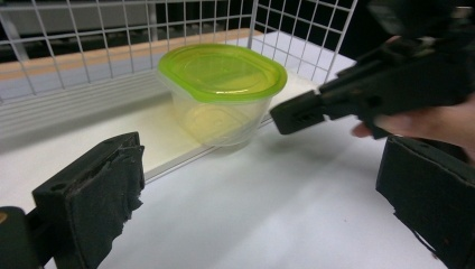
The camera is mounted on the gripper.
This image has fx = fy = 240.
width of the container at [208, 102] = 10 centimetres
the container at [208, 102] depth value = 18 centimetres
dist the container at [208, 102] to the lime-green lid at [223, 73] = 6 centimetres
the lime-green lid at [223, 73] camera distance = 23 centimetres
